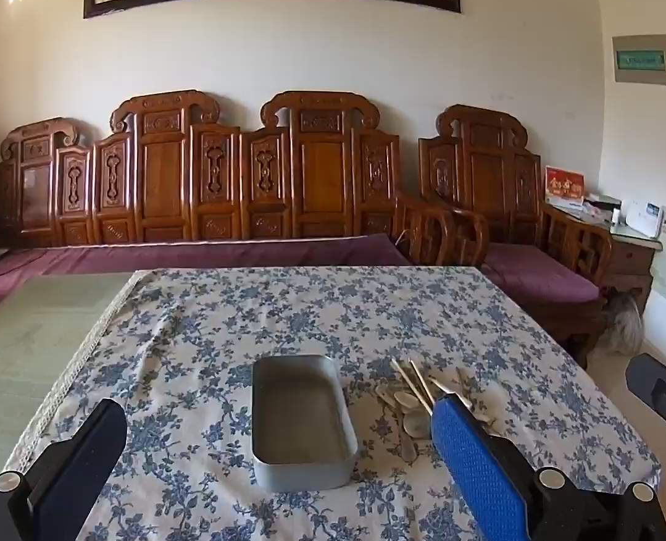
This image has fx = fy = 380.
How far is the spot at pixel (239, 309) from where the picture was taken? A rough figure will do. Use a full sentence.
The distance from the camera to the spot at pixel (239, 309) is 0.8 metres.

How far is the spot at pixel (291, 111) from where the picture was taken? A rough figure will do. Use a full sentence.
The distance from the camera to the spot at pixel (291, 111) is 1.6 metres.

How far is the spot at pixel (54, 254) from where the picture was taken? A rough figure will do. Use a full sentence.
The distance from the camera to the spot at pixel (54, 254) is 1.4 metres.

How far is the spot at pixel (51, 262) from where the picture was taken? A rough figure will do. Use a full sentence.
The distance from the camera to the spot at pixel (51, 262) is 1.3 metres.

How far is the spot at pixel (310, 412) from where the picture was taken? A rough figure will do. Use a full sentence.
The distance from the camera to the spot at pixel (310, 412) is 0.5 metres.

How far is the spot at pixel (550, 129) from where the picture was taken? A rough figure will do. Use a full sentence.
The distance from the camera to the spot at pixel (550, 129) is 1.8 metres.

